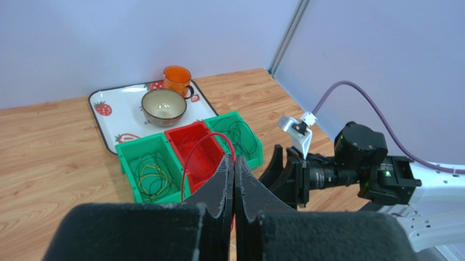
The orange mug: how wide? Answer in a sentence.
I'd estimate 10.4cm.
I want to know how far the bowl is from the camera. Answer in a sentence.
The depth is 74.5cm.
